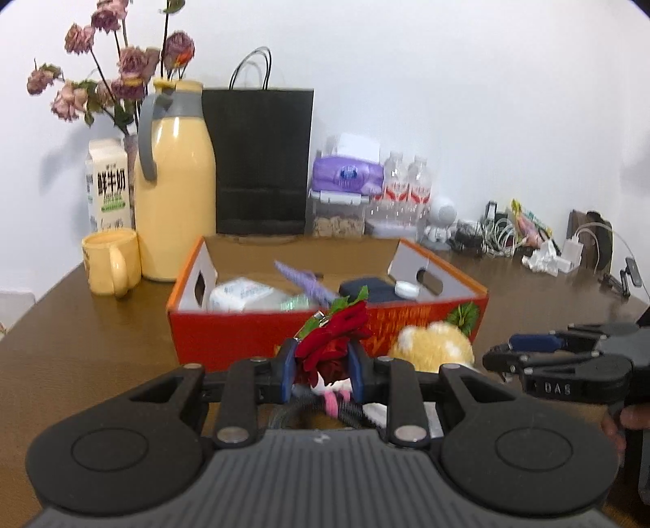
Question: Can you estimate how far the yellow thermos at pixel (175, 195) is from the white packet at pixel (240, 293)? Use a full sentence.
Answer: The real-world distance between the white packet at pixel (240, 293) and the yellow thermos at pixel (175, 195) is approximately 8 inches.

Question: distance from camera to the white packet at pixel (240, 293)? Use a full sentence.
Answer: As far as I can tell, the white packet at pixel (240, 293) is 12 inches from the camera.

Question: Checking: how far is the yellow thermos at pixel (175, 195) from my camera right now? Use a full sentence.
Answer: From the viewpoint of this photo, the yellow thermos at pixel (175, 195) is 15 inches away.

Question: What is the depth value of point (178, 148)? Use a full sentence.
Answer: The z-distance from the camera to point (178, 148) is 15 inches.

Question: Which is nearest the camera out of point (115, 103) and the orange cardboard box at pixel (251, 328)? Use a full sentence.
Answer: From the camera's viewpoint, the closer of point (115, 103) and the orange cardboard box at pixel (251, 328) is the orange cardboard box at pixel (251, 328).

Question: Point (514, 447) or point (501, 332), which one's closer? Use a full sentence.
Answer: Looking at point (501, 332) and point (514, 447), what sits nearer the lens is point (514, 447).

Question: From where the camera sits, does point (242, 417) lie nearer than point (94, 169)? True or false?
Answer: true

